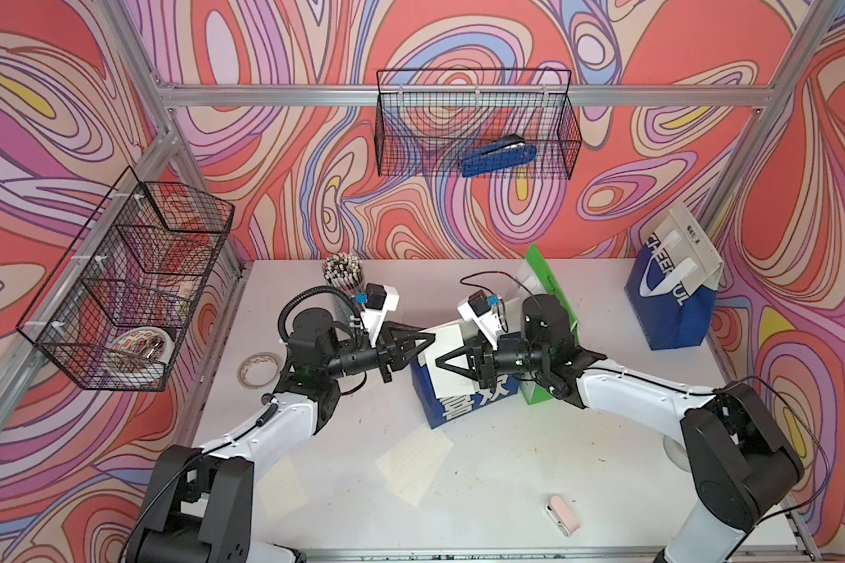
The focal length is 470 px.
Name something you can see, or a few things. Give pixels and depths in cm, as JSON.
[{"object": "blue stapler in basket", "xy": [512, 150], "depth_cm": 90.1}, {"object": "dark blue paper bag", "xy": [666, 309], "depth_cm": 95.8}]
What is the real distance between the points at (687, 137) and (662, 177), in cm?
10.1
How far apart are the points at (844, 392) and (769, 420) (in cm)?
41.3
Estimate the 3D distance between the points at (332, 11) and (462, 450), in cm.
83.4
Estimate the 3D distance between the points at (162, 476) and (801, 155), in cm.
109.8
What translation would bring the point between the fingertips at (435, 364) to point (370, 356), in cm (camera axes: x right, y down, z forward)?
-10.0, -2.2, -7.2
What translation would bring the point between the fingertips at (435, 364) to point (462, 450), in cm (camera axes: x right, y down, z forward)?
5.1, 18.0, 11.6
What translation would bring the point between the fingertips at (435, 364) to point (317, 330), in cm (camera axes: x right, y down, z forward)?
-16.4, -6.5, -13.8
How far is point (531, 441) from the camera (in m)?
0.920
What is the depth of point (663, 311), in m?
0.959
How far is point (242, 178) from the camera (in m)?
1.068
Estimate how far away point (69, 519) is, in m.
0.703
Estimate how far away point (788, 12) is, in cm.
82.1
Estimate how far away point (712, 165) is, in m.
1.051
